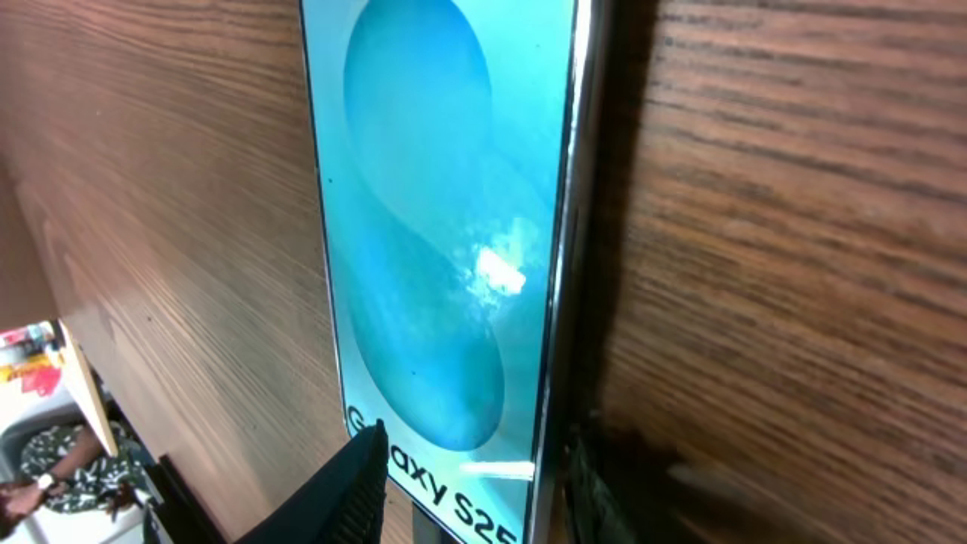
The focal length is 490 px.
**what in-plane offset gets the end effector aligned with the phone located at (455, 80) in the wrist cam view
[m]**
left: 0.003 meters, then up: 0.066 meters

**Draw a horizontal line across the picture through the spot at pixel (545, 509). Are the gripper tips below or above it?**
above

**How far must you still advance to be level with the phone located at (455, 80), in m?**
0.008 meters

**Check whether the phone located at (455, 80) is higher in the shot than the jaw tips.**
yes

